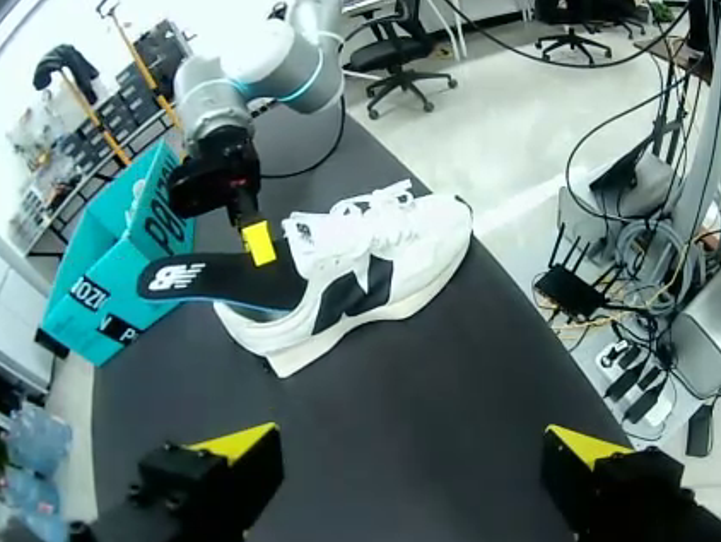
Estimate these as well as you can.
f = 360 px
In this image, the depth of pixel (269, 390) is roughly 15.3 inches.
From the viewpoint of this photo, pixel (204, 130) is 15.5 inches away.
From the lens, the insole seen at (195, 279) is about 13.4 inches away.
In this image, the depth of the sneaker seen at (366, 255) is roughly 13.9 inches.
